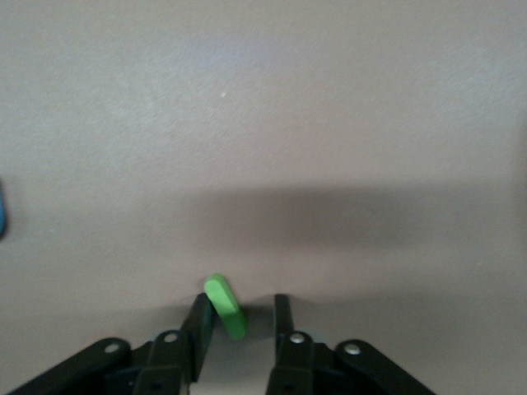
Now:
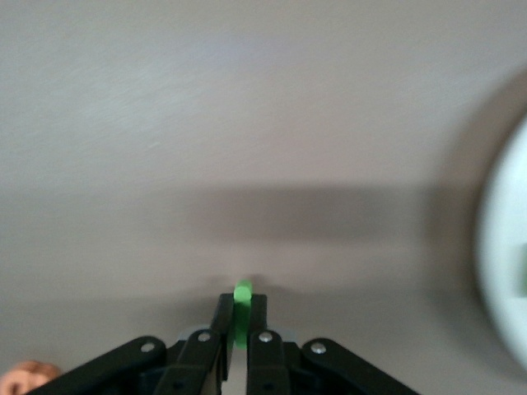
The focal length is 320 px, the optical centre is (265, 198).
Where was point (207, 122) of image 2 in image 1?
[281, 64]
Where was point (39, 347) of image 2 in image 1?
[105, 330]
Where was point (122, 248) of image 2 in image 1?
[191, 214]
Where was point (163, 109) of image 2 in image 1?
[232, 53]
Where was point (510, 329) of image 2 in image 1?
out of view
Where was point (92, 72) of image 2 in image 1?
[153, 18]
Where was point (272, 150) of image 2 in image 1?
[355, 92]
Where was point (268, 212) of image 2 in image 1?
[354, 164]
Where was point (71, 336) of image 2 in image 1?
[138, 316]
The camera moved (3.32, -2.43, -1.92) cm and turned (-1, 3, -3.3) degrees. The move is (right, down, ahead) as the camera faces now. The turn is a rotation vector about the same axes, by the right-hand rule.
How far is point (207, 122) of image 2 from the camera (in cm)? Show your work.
Match in image 1: (281, 64)
Lens distortion: small
Corrected for the turn = (281, 64) rotated by (1, -3, 3.3) degrees = (272, 58)
Disparity in x = 272 - 207 = 65 px
Pixels from centre = 272 - 265 = 7 px
Depth = (focal length * move right - pixels from centre * move ahead) / disparity = (320 * 3.32 - 7 * (-1.92)) / 65 = (1062.4 - (-13.44)) / 65 = 1075.84 / 65 = 16.6 cm
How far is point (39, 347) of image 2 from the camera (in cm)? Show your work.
Match in image 1: (105, 330)
Lens distortion: small
Corrected for the turn = (105, 330) rotated by (1, -3, 3.3) degrees = (77, 317)
Disparity in x = 77 - 39 = 38 px
Pixels from centre = 77 - 265 = -188 px
Depth = (focal length * move right - pixels from centre * move ahead) / disparity = (320 * 3.32 - (-188) * (-1.92)) / 38 = (1062.4 - 360.96) / 38 = 701.44 / 38 = 18.5 cm
